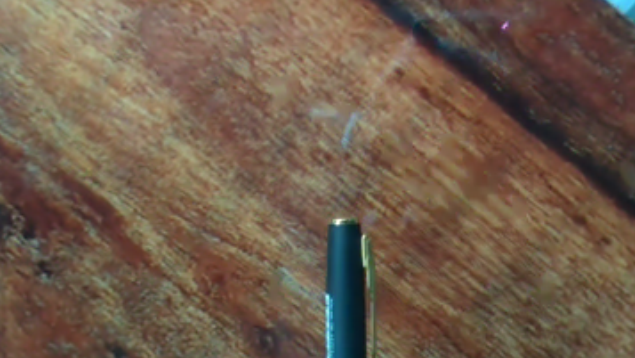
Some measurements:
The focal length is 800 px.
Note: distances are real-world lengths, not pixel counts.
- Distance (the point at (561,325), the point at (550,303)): 1.1 centimeters
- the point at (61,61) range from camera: 37.2 centimeters
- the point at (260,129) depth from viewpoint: 36.4 centimeters
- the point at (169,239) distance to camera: 38.0 centimeters
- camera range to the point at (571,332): 36.2 centimeters
